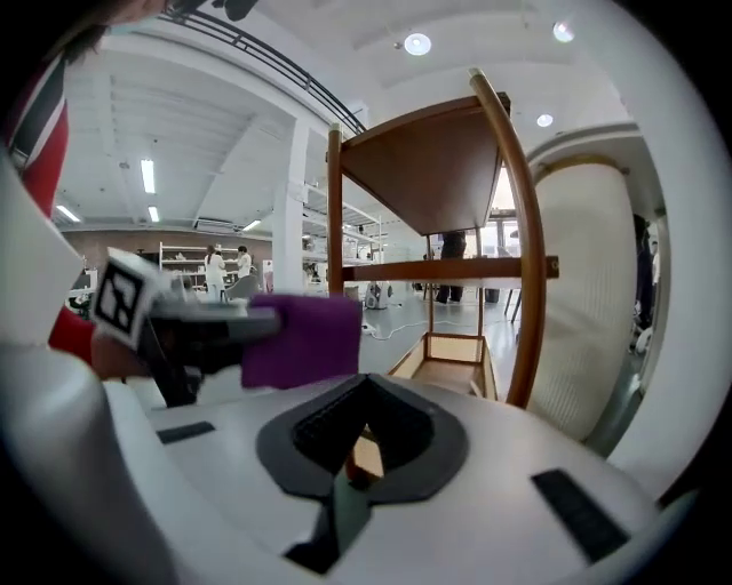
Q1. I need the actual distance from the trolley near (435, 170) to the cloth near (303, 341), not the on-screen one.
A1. 0.36 metres

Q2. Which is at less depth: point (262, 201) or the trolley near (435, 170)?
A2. the trolley near (435, 170)

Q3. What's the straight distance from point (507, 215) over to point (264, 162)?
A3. 6.45 metres

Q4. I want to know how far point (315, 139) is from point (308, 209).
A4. 0.98 metres

